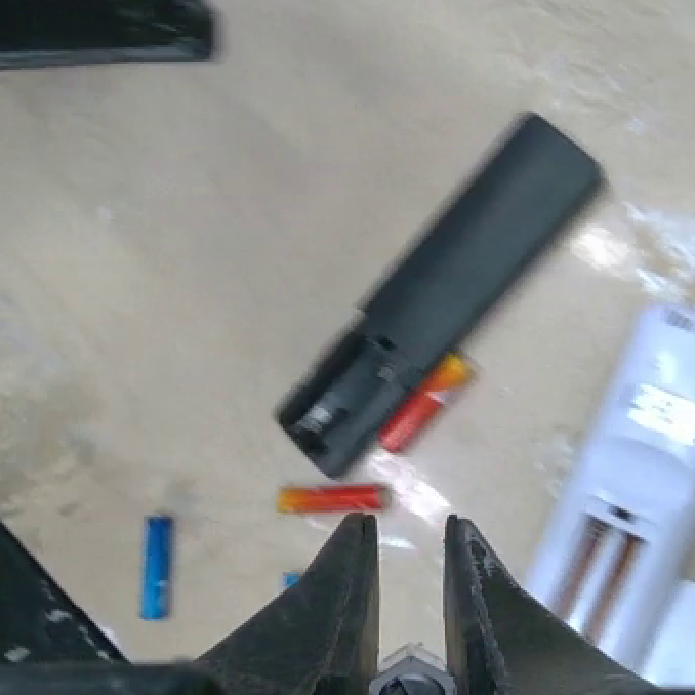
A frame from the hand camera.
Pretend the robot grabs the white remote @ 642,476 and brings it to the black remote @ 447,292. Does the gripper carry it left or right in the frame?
left

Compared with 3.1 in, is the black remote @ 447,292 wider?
no

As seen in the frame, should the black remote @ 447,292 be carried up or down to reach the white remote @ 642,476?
down

